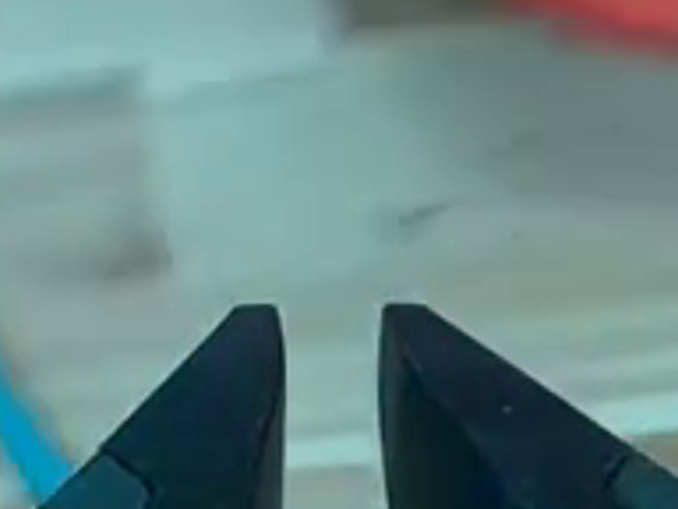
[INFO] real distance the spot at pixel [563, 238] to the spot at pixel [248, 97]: 6.9 centimetres
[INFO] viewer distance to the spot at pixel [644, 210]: 23.4 centimetres
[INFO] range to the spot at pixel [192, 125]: 22.8 centimetres
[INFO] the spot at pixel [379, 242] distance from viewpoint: 23.5 centimetres
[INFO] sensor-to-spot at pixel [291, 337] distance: 24.0 centimetres
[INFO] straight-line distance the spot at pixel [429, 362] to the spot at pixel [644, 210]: 15.1 centimetres
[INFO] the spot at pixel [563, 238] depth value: 23.5 centimetres
